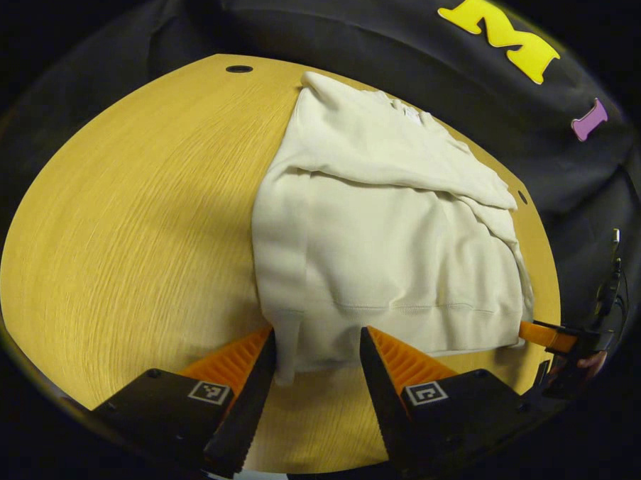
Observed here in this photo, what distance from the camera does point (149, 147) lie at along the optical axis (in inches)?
6.55

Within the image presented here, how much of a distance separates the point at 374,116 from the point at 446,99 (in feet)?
1.145

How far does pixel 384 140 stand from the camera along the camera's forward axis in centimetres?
24.7

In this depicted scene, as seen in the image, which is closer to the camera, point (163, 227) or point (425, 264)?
point (163, 227)

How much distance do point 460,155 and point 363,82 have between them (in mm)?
307

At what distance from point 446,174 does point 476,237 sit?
109 mm

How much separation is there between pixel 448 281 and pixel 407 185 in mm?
122

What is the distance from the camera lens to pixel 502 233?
0.836 ft

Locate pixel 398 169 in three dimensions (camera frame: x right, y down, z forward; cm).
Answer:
(8.5, -8.8, 22.8)

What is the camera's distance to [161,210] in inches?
5.86

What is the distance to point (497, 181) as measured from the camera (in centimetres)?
34.2

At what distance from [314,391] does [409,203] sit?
0.214 m

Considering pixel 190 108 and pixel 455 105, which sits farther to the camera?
pixel 455 105

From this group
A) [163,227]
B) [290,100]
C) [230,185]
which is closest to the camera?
[163,227]

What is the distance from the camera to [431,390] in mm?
63

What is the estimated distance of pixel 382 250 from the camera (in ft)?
0.603

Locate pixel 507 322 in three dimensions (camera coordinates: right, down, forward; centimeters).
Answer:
(23.0, 11.5, 19.1)

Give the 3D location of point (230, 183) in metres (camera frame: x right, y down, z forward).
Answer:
(-0.077, -0.055, 0.179)

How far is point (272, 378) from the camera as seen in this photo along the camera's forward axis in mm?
125

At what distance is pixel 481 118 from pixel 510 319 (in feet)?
1.877

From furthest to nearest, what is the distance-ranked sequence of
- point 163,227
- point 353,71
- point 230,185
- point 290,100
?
point 353,71, point 290,100, point 230,185, point 163,227

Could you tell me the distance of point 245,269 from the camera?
153mm

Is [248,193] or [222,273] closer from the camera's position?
[222,273]
